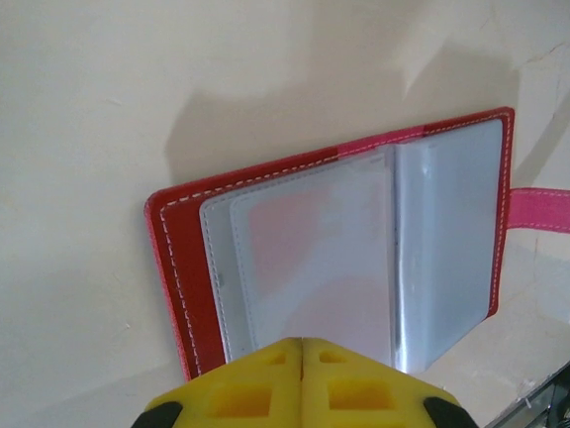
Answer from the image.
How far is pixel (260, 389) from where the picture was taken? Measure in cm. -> 7.2 centimetres
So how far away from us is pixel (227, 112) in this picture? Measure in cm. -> 9.8 centimetres
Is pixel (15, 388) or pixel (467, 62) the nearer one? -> pixel (15, 388)
